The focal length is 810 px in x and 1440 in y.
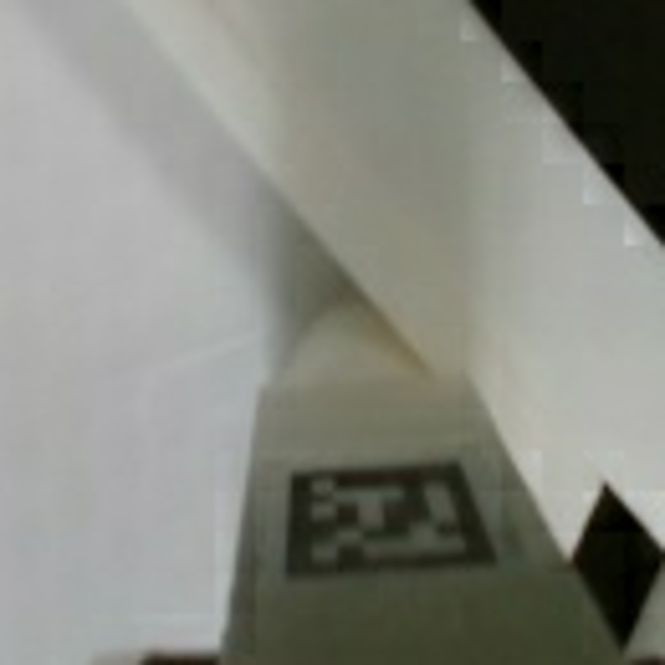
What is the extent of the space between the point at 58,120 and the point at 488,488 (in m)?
0.088

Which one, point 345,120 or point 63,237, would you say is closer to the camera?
point 345,120

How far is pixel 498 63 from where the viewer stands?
0.367 ft

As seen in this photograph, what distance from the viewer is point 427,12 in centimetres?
11.1

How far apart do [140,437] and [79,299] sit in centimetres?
1.7

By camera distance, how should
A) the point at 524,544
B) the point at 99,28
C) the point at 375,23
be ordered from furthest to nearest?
the point at 99,28, the point at 375,23, the point at 524,544

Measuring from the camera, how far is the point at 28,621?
0.497ft

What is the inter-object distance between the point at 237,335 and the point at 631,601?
7.0cm

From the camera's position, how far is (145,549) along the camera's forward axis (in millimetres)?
149

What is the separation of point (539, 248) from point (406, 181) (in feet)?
0.066

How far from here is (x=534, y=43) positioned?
0.447 feet

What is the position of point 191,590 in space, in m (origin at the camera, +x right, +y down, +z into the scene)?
(-0.026, 0.027, 0.150)

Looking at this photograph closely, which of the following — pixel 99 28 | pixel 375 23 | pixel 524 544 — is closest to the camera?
pixel 524 544

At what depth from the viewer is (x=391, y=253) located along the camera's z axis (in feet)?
0.381

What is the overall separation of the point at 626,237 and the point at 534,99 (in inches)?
0.70

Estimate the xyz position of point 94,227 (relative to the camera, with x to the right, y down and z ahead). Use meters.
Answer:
(-0.041, -0.010, 0.141)

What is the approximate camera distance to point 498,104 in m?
0.113

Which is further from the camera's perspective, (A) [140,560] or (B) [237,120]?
(A) [140,560]

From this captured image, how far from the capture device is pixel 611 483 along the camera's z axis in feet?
0.396

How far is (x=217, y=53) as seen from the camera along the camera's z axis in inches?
4.44

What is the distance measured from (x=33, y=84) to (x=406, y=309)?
6.9 cm

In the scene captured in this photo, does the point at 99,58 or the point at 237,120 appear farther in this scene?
the point at 99,58

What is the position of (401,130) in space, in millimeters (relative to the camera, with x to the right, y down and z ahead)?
(10, -16, 114)
